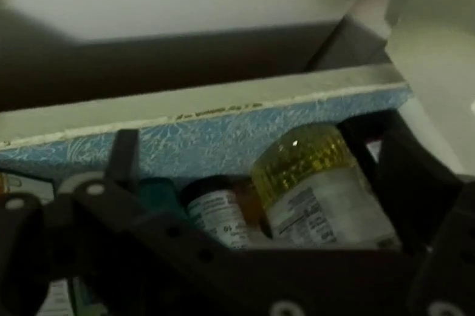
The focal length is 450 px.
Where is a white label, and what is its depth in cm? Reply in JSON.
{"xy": [328, 211], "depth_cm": 32.6}
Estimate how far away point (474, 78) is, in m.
0.260
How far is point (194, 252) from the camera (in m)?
0.085
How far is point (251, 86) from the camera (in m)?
0.313
